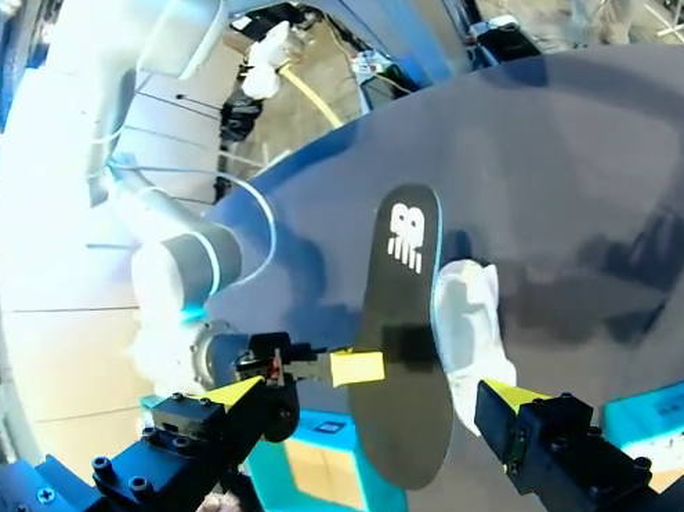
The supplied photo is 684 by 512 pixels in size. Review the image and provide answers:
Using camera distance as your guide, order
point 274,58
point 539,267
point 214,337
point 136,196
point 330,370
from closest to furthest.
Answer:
point 330,370 < point 214,337 < point 539,267 < point 136,196 < point 274,58

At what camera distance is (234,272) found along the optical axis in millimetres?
419

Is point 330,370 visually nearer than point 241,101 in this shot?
Yes

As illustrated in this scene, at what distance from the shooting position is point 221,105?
223.0 cm

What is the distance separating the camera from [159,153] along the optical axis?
5.947 ft

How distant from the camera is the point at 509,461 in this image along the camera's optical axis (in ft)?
0.209

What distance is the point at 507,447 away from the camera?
6.7 centimetres

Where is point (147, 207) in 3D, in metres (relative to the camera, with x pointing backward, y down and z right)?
(-0.428, -0.089, -0.346)

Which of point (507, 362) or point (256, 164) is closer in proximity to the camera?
point (507, 362)

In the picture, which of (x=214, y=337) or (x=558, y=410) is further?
(x=214, y=337)

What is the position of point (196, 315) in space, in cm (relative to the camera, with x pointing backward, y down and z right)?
(-36.4, 7.8, -20.2)

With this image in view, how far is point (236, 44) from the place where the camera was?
2.200 m

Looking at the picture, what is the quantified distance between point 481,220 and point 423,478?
395mm

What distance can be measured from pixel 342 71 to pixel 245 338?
6.296 ft

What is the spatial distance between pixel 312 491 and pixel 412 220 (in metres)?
0.801

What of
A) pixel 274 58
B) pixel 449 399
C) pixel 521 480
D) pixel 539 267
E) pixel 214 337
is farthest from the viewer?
pixel 274 58

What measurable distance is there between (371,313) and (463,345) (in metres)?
0.224

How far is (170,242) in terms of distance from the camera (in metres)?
0.342

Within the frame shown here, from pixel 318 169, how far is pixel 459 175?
12.98 inches

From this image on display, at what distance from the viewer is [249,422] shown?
3.43 inches

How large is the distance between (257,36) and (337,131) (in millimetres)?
2315

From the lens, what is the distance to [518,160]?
40.6cm

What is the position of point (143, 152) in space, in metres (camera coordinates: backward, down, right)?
(-1.695, -0.773, -1.486)
